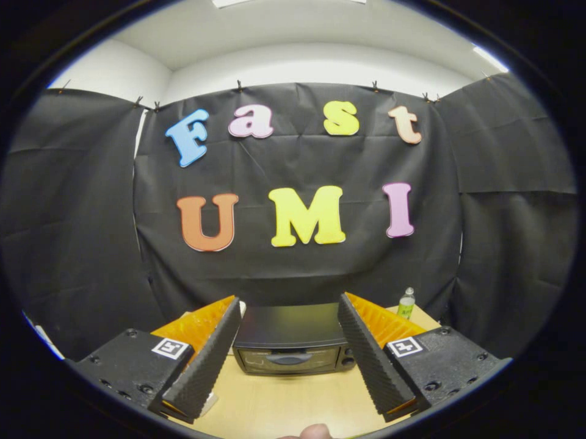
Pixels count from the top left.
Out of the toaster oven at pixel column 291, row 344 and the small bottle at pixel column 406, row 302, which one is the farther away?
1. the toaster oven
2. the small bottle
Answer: 2. the small bottle
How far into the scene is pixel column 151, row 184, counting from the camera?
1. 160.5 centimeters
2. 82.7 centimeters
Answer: 2. 82.7 centimeters
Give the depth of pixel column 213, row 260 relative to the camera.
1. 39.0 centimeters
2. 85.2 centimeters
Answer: 2. 85.2 centimeters
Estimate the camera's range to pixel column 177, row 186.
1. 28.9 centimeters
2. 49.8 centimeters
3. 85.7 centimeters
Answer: 3. 85.7 centimeters
